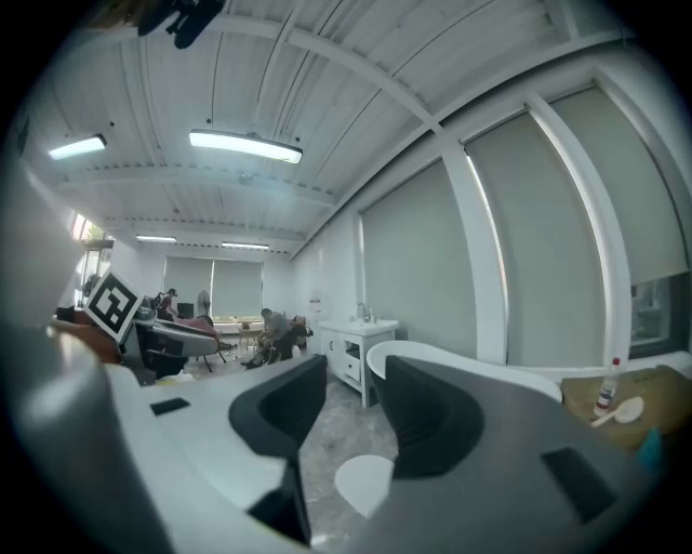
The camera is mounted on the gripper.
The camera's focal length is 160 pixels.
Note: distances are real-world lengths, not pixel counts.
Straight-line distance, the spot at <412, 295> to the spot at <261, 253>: 187.2 in.
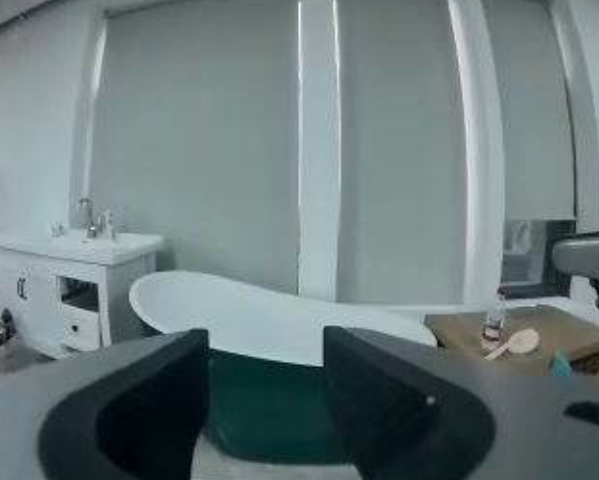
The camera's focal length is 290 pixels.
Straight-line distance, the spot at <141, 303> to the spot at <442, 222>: 64.2 in.
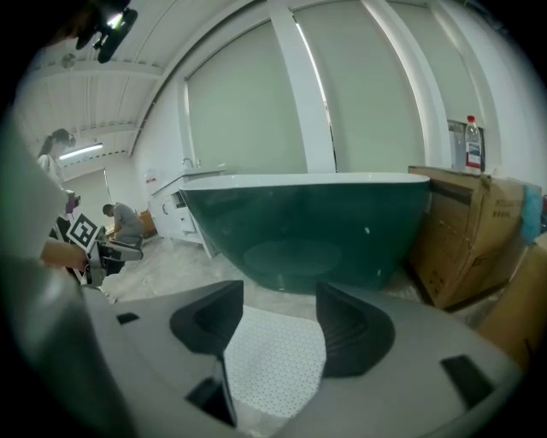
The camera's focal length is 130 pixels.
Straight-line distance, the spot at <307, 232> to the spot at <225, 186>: 33.6 in.
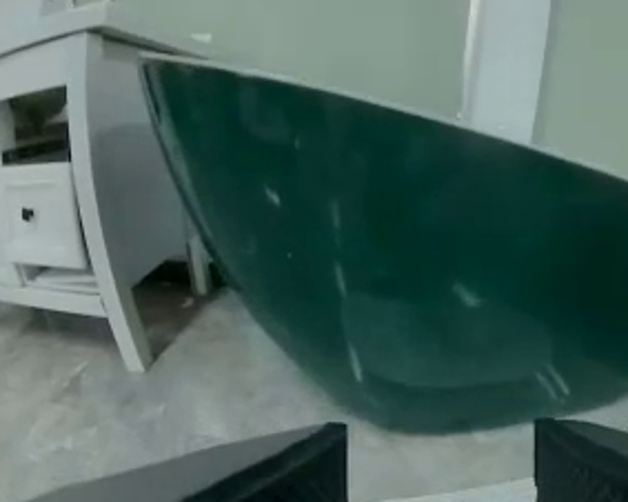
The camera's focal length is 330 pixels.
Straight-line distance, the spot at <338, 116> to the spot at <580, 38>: 48.6 in.
